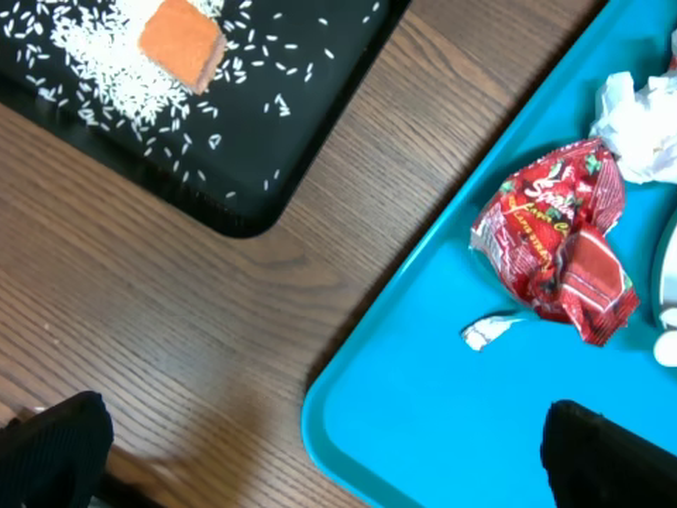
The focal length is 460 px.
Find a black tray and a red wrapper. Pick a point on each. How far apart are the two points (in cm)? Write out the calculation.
Black tray: pixel (233, 192), depth: about 28.8 cm
Red wrapper: pixel (546, 219), depth: about 27.7 cm
Gap across the image: about 19.3 cm
Depth gap = 28.8 - 27.7 = 1.1 cm
Straight-line distance = sqrt(gap across the image^2 + depth gap^2) = sqrt(19.3^2 + 1.1^2) = 19.3 cm
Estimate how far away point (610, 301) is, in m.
0.272
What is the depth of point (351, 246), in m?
0.298
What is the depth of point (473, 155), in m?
0.292
